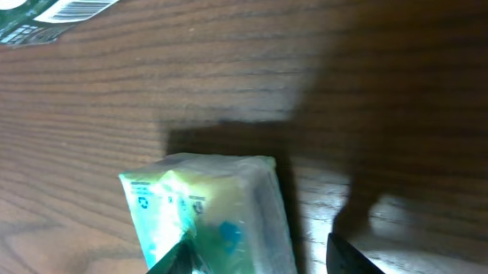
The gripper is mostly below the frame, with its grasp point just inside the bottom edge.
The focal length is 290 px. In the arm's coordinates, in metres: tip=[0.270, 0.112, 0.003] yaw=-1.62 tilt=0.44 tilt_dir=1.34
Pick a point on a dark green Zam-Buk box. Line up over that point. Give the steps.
Dark green Zam-Buk box: pixel (16, 22)
Going straight down, the gripper lands at: (250, 263)
Error right in the image: about -0.080 m
Error up in the image: about 0.074 m
Image right, in the arm's axes = (cos(yaw), sin(yaw)) = (cos(-1.62), sin(-1.62)) = (-0.049, -0.999)
Image up, in the arm's axes = (-sin(yaw), cos(yaw)) = (0.999, -0.049)
Move = error right * image right + error up * image up = -0.080 * (-0.049, -0.999) + 0.074 * (0.999, -0.049) = (0.078, 0.076) m
Goal = tip + move = (0.270, 0.112) + (0.078, 0.076) = (0.348, 0.188) m
Distance to move = sqrt(0.078^2 + 0.076^2) = 0.109 m
Lined up before the move (within 0.02 m)? 0.109 >= 0.02, so no
